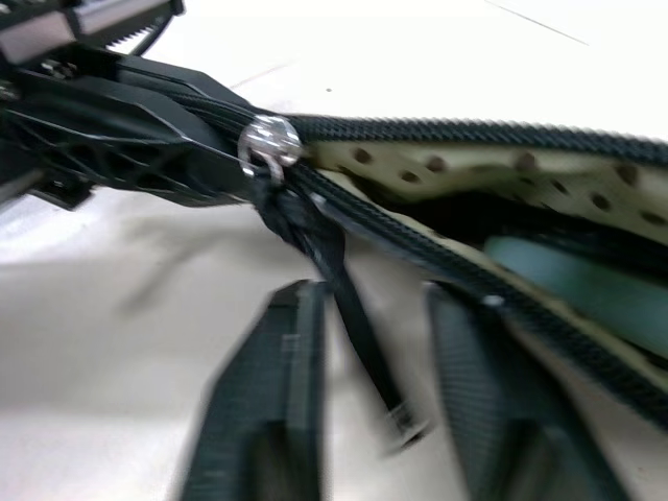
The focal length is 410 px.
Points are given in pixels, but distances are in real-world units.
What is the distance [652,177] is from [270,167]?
0.073 m

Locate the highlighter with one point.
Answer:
(586,291)

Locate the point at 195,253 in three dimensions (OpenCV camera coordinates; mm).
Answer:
(-57, 1, 174)

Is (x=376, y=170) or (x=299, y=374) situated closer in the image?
(x=299, y=374)

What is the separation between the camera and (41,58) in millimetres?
112

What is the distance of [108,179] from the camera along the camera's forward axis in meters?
0.114

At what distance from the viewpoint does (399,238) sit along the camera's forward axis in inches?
3.23

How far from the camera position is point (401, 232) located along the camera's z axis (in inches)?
3.22

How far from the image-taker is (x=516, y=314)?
2.91 inches

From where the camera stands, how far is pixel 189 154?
10.4 centimetres

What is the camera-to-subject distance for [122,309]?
6.51 inches

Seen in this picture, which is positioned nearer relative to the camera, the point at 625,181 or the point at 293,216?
the point at 625,181

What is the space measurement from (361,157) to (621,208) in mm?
50

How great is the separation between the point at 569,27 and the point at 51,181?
0.889 feet

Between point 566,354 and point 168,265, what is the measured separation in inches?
5.92

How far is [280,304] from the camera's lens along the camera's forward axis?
77mm

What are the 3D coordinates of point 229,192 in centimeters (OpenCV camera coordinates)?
(-2.7, -1.5, 11.0)
